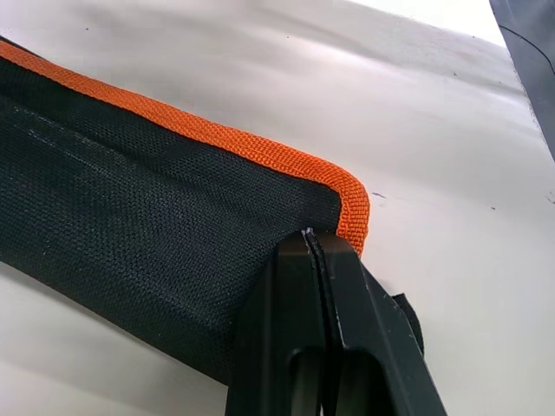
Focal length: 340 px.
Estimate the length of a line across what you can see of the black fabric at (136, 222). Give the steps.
Real size ≈ 5.9 cm
Endpoints: (100, 314), (172, 132)
Size in the image = √((172 - 100)² + (314 - 132)²) = 196 px
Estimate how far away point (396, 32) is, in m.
0.224
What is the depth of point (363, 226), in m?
0.105
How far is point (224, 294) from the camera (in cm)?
8.6
